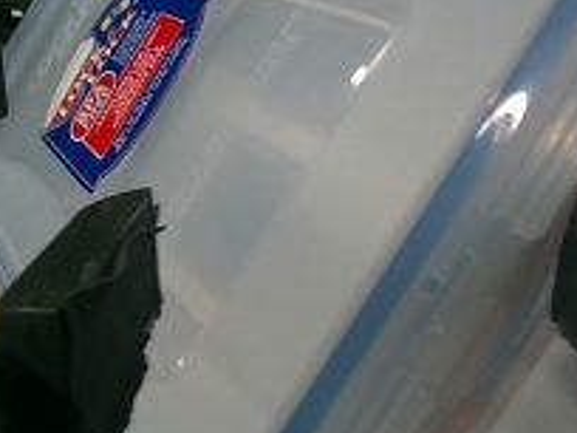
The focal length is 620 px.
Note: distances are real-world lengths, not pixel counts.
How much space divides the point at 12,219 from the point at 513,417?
13.4 cm

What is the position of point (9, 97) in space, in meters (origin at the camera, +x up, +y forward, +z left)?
(0.038, 0.195, 0.088)

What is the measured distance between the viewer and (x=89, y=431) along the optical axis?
2.93 inches

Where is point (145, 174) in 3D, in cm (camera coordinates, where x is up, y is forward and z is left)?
(0.9, 13.7, 3.1)

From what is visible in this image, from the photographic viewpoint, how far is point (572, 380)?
12.8 cm

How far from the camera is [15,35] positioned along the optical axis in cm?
20.4

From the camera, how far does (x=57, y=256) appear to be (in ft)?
0.259

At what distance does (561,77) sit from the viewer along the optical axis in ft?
0.277

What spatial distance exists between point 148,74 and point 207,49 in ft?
0.060

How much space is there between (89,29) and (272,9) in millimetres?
73

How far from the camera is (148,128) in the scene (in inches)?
5.54

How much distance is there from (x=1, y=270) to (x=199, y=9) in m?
0.083

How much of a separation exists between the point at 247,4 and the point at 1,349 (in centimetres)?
9.2

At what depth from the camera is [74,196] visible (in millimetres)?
150

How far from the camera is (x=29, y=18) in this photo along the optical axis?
0.207 m

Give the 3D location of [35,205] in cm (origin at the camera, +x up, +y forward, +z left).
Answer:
(0.3, 16.1, 6.6)

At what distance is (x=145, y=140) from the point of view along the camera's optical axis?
140 mm

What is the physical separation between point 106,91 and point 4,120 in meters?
0.054
